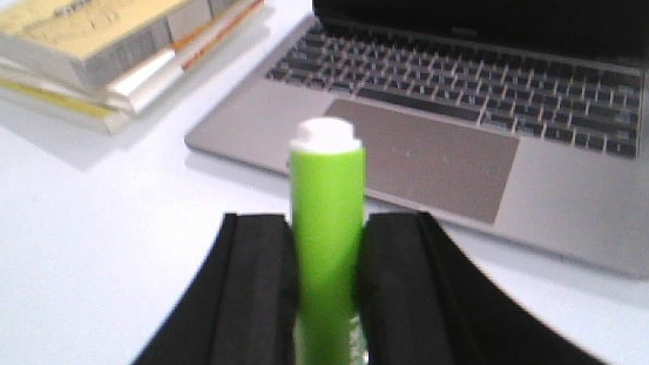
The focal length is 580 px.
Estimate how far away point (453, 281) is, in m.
0.09
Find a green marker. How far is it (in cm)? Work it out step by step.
Position in the image: (328, 175)
Opposite edges: (297, 257), (358, 256)
Size in pixels = √((358 − 297)² + (257 − 256)²) = 61 px
True size ≈ 1.1 cm
Distance = focal length × true size ÷ size in pixels = 580 × 1.1 ÷ 61 = 10.5 cm
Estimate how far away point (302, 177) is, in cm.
10.3
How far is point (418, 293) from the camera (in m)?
0.09
